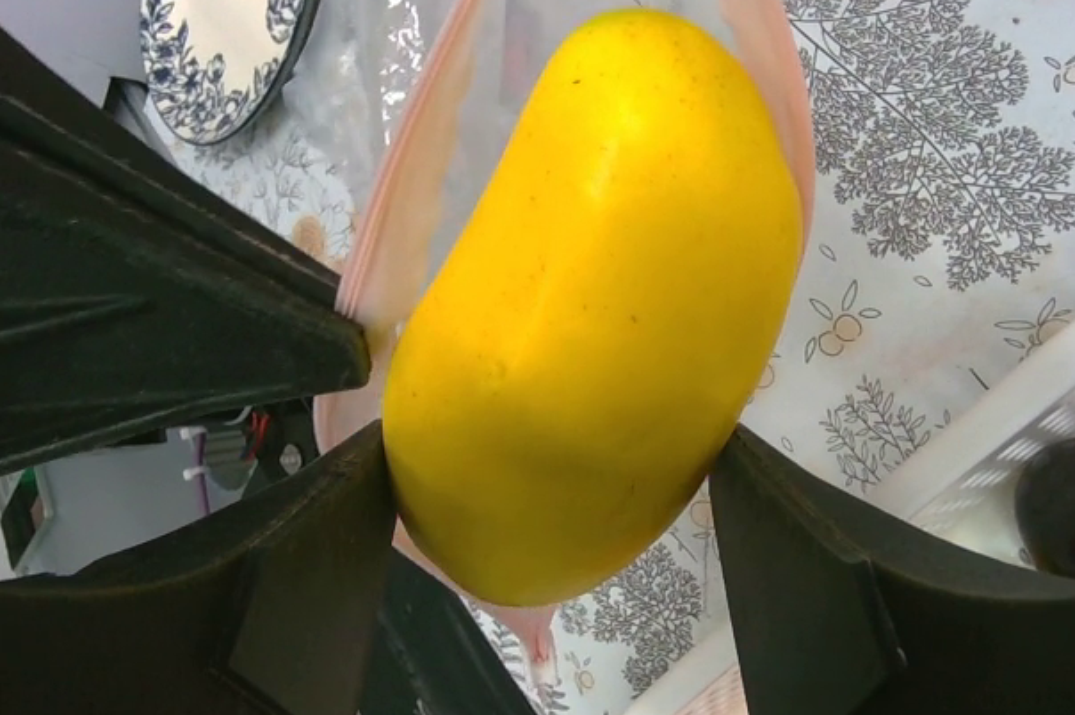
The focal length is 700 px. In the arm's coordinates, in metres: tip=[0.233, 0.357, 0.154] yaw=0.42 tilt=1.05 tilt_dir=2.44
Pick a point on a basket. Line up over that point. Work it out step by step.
Basket: at (1070, 392)
Where the gripper would land: (556, 437)
Error right in the picture: about 0.088 m
Error up in the picture: about 0.011 m
Picture right, in the arm's axes = (cos(yaw), sin(yaw)) = (cos(0.42), sin(0.42)) = (0.913, 0.408)
Picture up, in the arm's axes = (-sin(yaw), cos(yaw)) = (-0.408, 0.913)
Move = error right * picture right + error up * picture up = 0.088 * (0.913, 0.408) + 0.011 * (-0.408, 0.913) = (0.076, 0.046) m
New position = tip + move = (0.233, 0.357) + (0.076, 0.046) = (0.309, 0.403) m
Length of the move = sqrt(0.076^2 + 0.046^2) = 0.089 m
Already lined up (within 0.02 m)? 0.089 >= 0.02, so no
